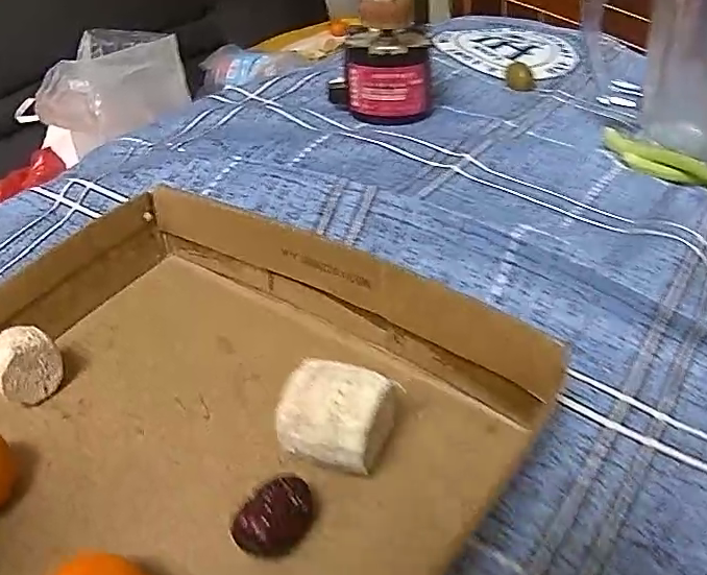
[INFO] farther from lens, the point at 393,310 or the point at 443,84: The point at 443,84.
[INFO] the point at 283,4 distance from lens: 124 centimeters.
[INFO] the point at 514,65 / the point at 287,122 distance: 19 centimeters.
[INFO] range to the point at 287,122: 42 centimeters.
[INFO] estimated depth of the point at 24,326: 25 centimeters.
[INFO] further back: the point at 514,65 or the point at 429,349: The point at 514,65.
